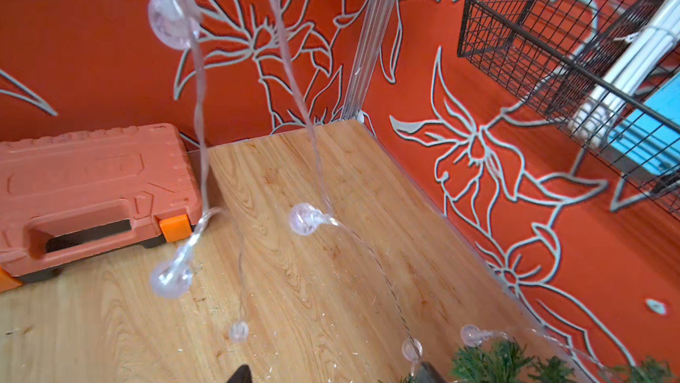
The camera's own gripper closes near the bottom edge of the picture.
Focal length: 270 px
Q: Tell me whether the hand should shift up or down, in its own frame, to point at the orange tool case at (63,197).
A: Down
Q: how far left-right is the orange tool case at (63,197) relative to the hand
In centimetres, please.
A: Left 34.4 centimetres
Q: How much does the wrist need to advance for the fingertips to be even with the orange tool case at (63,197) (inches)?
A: About 9.9 inches
